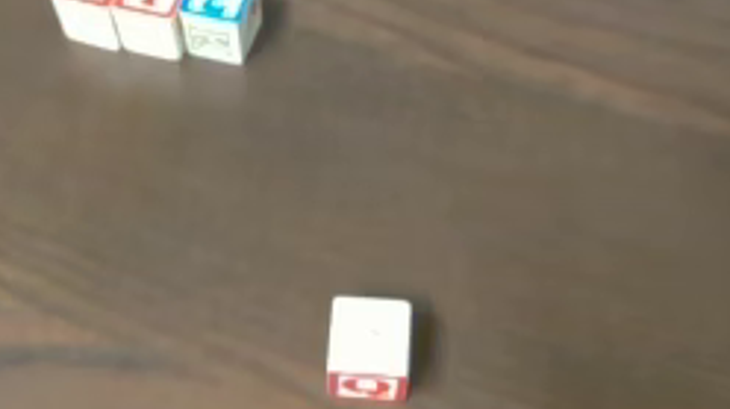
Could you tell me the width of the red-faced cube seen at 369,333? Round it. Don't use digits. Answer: three centimetres
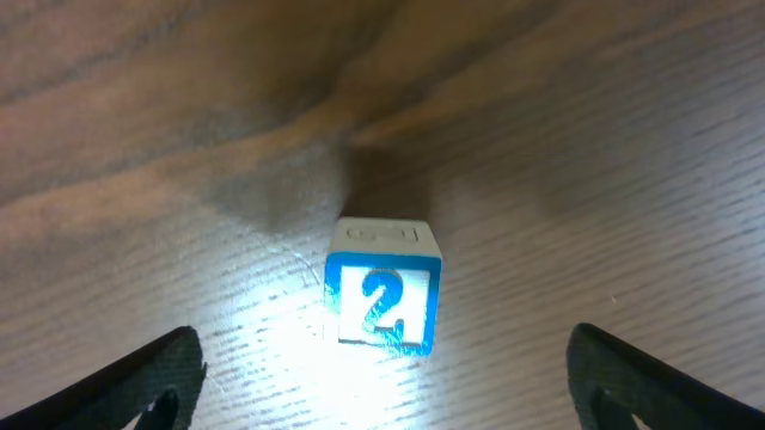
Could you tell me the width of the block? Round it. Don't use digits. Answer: three centimetres
